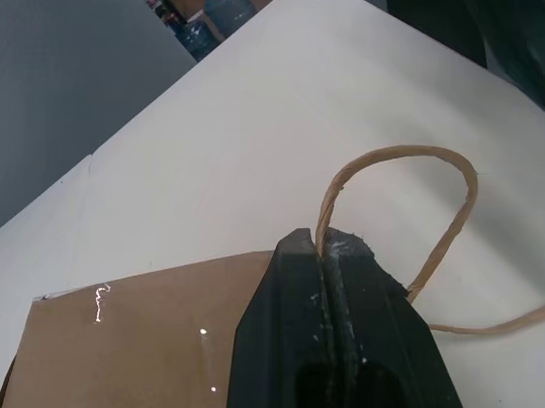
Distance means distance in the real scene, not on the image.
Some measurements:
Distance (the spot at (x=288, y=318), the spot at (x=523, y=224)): 16.4 centimetres
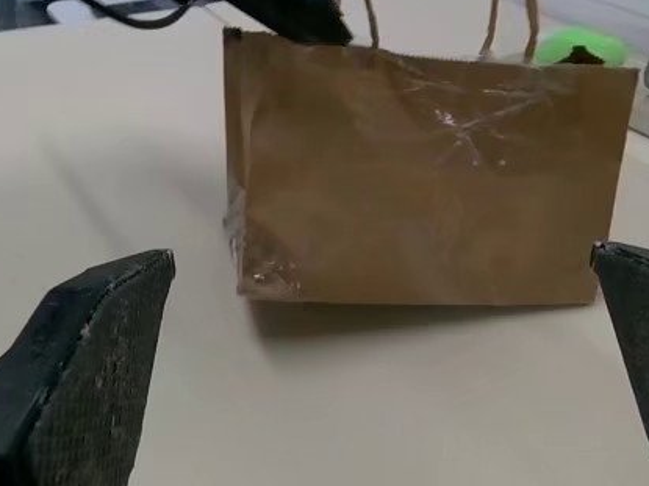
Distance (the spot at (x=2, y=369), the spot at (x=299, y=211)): 23.2 centimetres
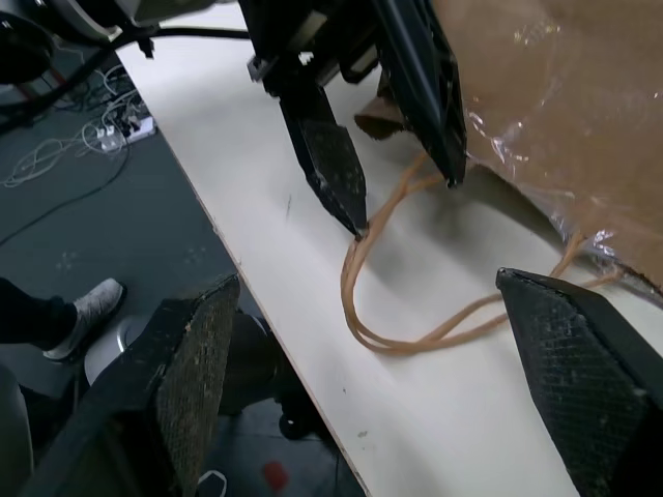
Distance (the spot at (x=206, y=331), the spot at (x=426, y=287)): 14.6 centimetres
